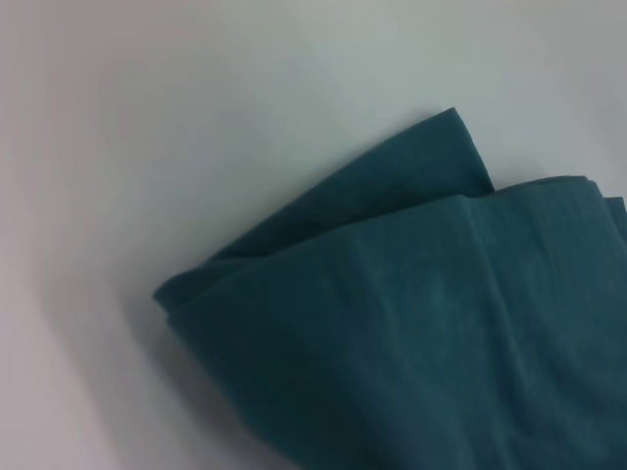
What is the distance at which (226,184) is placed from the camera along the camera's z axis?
8.71 inches

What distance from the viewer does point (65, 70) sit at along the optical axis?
0.662 feet

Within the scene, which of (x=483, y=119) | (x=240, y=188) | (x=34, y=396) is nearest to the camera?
(x=34, y=396)

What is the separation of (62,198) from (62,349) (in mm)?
47

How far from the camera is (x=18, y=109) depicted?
0.19 meters

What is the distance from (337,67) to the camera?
273mm

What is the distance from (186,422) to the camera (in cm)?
18.5

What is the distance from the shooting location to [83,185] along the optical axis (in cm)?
19.2

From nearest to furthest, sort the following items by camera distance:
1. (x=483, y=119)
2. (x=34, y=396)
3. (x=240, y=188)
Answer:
(x=34, y=396), (x=240, y=188), (x=483, y=119)

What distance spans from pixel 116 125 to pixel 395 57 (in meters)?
0.15

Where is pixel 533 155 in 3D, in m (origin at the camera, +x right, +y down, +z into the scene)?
(0.127, -0.047, 0.338)

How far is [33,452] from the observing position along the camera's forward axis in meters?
0.16

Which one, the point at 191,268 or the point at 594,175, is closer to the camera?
the point at 191,268

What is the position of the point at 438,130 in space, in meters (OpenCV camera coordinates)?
(0.065, -0.053, 0.294)

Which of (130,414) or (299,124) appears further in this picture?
(299,124)

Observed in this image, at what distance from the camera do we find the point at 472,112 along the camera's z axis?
0.32 metres

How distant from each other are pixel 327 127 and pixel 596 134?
21.8 cm

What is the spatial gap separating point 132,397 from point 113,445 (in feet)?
0.05

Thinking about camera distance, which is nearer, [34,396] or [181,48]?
[34,396]

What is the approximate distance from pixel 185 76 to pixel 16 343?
0.11 m

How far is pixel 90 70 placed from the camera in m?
0.21

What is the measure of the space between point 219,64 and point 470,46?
0.551 feet

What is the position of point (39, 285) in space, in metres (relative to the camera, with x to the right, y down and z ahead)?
(-0.078, 0.014, 0.175)
